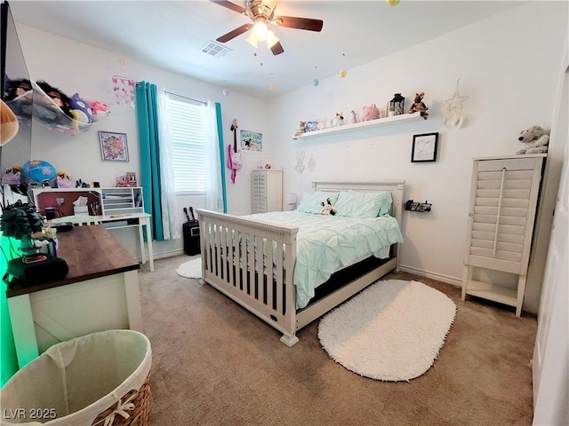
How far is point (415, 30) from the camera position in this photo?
2.44m

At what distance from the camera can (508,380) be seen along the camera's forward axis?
54.2 inches

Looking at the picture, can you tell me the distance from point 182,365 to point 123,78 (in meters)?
3.45

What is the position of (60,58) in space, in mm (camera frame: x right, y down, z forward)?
(-2552, -1764, 2637)

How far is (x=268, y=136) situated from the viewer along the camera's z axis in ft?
15.4

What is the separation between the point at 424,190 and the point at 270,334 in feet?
7.85

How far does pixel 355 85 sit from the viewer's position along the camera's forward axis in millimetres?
3273

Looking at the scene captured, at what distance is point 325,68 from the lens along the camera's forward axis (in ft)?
10.8

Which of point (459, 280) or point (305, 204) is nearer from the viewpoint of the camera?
point (459, 280)

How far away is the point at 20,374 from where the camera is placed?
0.80 metres

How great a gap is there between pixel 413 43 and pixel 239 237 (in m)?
2.96

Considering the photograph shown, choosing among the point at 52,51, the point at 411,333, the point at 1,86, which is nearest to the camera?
the point at 1,86

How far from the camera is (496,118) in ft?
7.50

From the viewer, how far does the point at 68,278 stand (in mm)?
926

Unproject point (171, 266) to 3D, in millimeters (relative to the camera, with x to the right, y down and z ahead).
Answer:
(-1574, 747, 3221)

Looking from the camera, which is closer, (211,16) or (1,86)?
(1,86)

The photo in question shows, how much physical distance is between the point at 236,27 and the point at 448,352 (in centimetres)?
342

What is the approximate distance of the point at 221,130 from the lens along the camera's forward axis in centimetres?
394

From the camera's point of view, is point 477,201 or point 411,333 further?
point 477,201

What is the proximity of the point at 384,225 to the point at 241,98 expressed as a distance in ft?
11.2

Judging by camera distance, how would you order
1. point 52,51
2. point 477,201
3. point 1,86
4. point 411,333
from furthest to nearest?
point 52,51 → point 477,201 → point 411,333 → point 1,86

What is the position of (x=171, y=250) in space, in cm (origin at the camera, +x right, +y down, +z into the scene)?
(-182, 61, 371)

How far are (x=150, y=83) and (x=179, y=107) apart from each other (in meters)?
0.47
